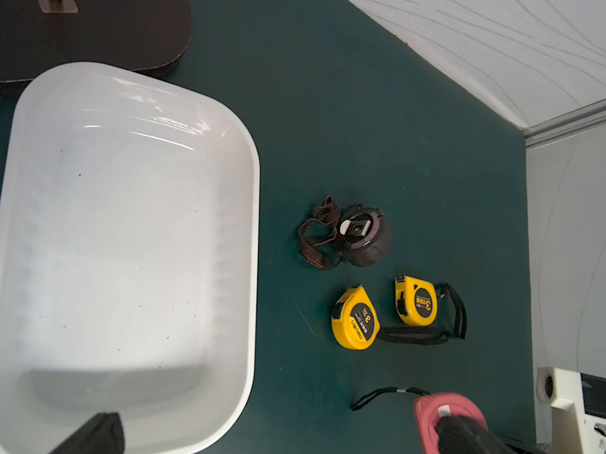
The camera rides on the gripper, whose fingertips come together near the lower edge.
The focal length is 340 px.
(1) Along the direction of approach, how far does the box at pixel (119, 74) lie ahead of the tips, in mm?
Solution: 204
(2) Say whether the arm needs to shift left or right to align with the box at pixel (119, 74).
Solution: left
